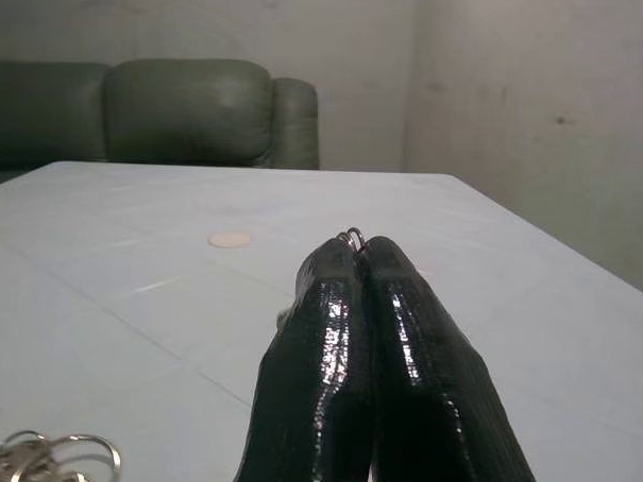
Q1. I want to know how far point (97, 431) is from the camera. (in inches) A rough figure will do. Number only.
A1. 8

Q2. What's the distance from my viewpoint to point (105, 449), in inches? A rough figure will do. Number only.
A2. 8

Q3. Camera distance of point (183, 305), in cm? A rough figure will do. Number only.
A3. 33

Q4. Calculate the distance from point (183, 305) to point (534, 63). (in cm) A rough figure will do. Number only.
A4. 87

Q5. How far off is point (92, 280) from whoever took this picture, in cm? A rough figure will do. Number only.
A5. 36

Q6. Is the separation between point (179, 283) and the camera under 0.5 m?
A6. yes

